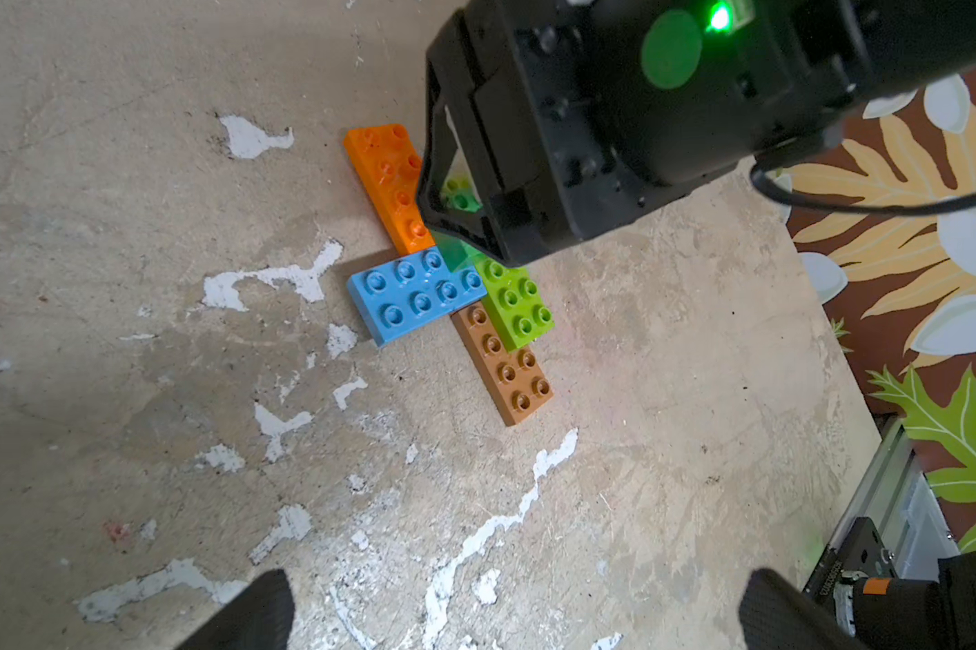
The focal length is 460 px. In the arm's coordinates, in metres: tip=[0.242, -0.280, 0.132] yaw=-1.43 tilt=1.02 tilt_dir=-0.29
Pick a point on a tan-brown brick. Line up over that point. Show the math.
Tan-brown brick: at (504, 372)
Where the gripper would land: (351, 577)
Offset right in the picture ≈ 0.061 m
Offset up in the picture ≈ 0.089 m
Picture right, in the arm's axes = (cos(yaw), sin(yaw)) = (cos(-1.43), sin(-1.43)) = (0.140, -0.990)
Picture up, in the arm's axes = (-sin(yaw), cos(yaw)) = (0.990, 0.140)
Move = offset right * picture right + offset up * picture up = 0.061 * (0.140, -0.990) + 0.089 * (0.990, 0.140) = (0.097, -0.048) m
New position = tip + move = (0.242, -0.280) + (0.097, -0.048) = (0.339, -0.328) m
Distance to move = sqrt(0.097^2 + (-0.048)^2) = 0.108 m
Lined up before the move (within 0.02 m)? 0.108 >= 0.02, so no
